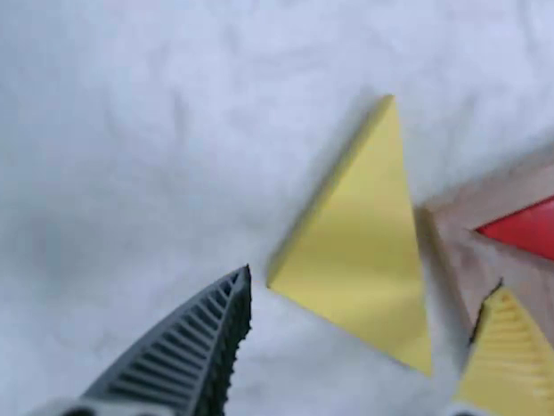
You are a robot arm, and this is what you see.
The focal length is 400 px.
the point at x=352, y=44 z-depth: 11.2 centimeters.
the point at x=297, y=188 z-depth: 12.5 centimeters.
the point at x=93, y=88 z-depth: 11.4 centimeters.
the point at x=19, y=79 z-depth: 11.3 centimeters.
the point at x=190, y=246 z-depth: 13.1 centimeters.
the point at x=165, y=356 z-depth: 8.7 centimeters.
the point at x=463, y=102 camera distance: 11.7 centimeters.
